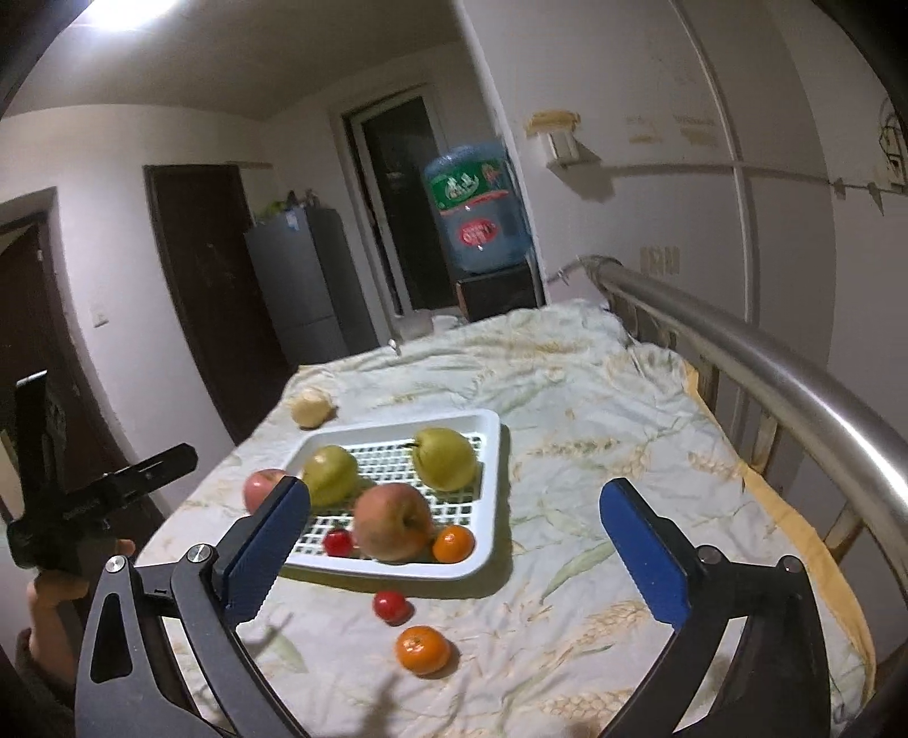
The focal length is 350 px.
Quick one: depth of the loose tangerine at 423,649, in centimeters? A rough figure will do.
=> 20
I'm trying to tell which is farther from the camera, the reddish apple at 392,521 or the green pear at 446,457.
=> green pear
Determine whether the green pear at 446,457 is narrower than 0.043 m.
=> no
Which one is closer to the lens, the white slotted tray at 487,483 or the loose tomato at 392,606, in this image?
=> loose tomato
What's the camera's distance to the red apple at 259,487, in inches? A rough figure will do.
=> 14
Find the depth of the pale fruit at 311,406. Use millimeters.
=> 610
